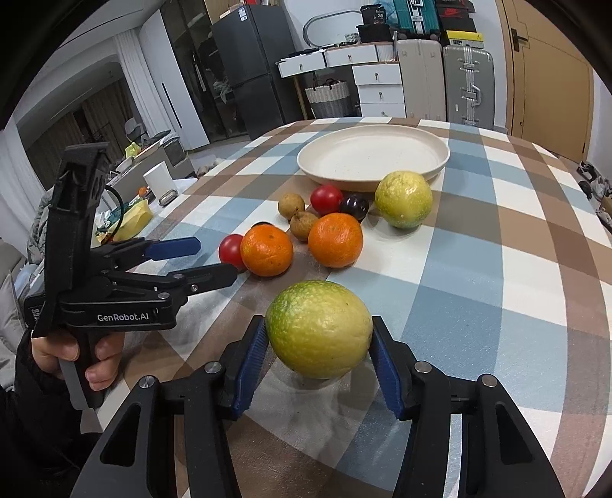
Is the spot at (311,323) nearer the camera than the spot at (319,277) is?
Yes.
Tell me which of the spot at (402,285) and the green-yellow citrus fruit at pixel (319,329) sits nearer to the lens.
The green-yellow citrus fruit at pixel (319,329).
how far away is the spot at (464,238) from the camera in this shot
[centimeters] No need to be exact.
About 19 cm.
How much is the distance from the green-yellow citrus fruit at pixel (319,329) to the spot at (257,212) in centimeters? No need to be exact.
About 23 cm.
is the spot at (257,212) behind the spot at (153,232) depth-wise
No.
the depth at the spot at (174,413) in centimeters? No need to be exact.
About 6 cm.
Checking: how far is the spot at (464,238) from the spot at (402,285) in centimeters? No need to be exact.
About 8 cm.
distance the spot at (319,277) and the spot at (311,323)
[centimeters] No need to be exact.
About 10 cm.
